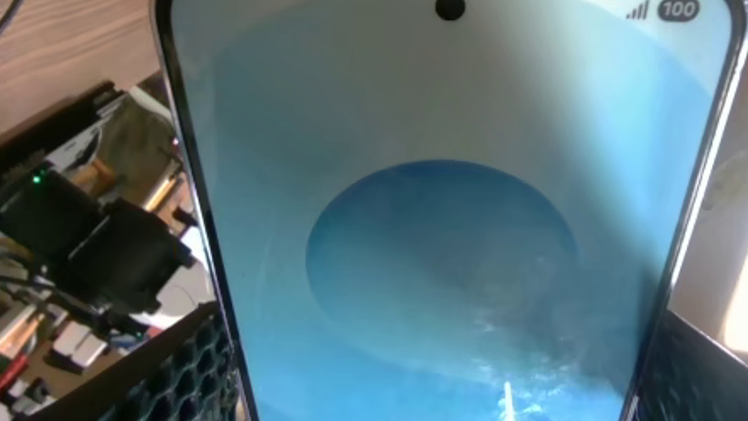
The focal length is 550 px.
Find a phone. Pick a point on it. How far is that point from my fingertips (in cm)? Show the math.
Where the fingertips would meet: pixel (436, 332), depth ≈ 9.5 cm
Phone: pixel (450, 102), depth ≈ 6.9 cm
Ahead = object depth - fingertip depth = 6.9 - 9.5 = -2.6 cm
Right of the fingertips ≈ 0.2 cm
Down from the fingertips ≈ -3.8 cm
Total distance = √(ahead² + right² + down²) = √((-2.6)² + 0.2² + (-3.8)²) = 4.6 cm
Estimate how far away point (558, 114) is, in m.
0.070
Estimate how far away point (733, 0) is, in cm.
6.3
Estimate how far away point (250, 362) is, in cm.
8.9
